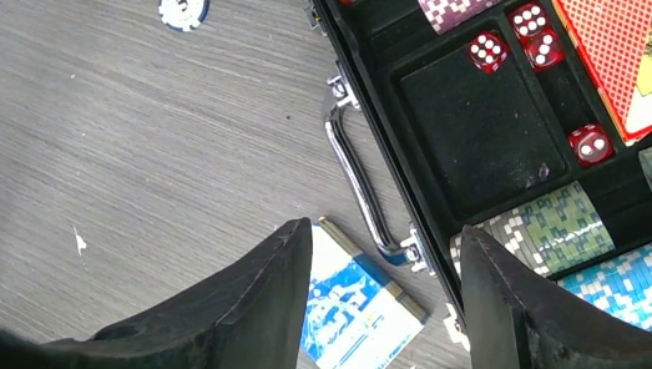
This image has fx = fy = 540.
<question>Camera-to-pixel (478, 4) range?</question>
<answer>Seen from the camera, pixel (478, 4) lies at a depth of 278 millimeters.</answer>
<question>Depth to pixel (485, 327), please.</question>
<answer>The depth of pixel (485, 327) is 103 millimeters.</answer>
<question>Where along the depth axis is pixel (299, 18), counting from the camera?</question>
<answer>The range from the camera to pixel (299, 18) is 359 millimeters.</answer>
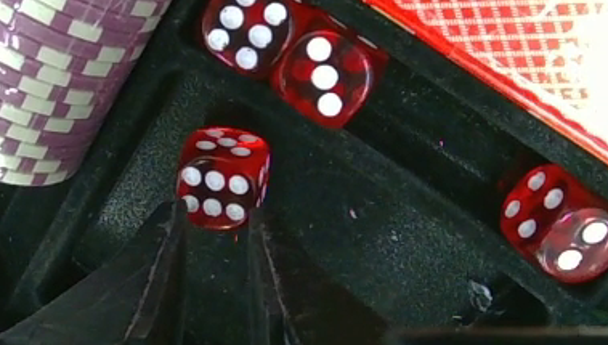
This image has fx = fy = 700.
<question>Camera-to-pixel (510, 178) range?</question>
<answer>Seen from the camera, pixel (510, 178) lies at a depth of 156 millimeters.</answer>
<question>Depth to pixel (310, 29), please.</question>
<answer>The depth of pixel (310, 29) is 131 millimeters.</answer>
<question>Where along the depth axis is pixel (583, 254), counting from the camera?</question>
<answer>The range from the camera to pixel (583, 254) is 143 millimeters.</answer>
